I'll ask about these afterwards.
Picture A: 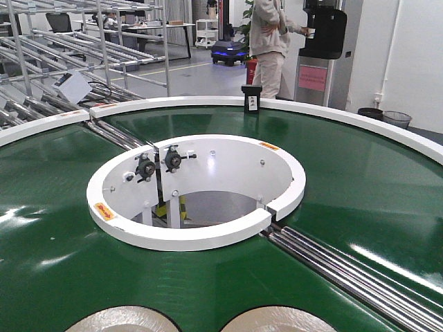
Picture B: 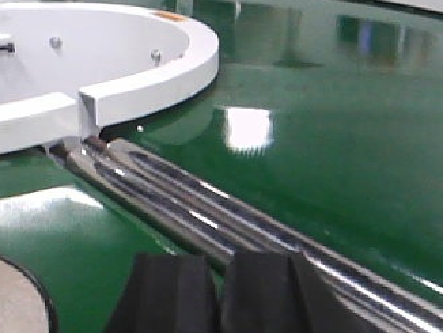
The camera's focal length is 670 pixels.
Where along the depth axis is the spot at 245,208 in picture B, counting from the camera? roughly 537 millimeters
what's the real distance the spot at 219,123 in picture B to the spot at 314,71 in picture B roughly 221 millimeters
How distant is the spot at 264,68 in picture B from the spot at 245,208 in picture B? roughly 393 millimeters
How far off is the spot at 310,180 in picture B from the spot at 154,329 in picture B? roughly 498 millimeters
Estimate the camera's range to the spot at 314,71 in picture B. roughly 879 millimeters
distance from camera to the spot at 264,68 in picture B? roughly 892 millimeters
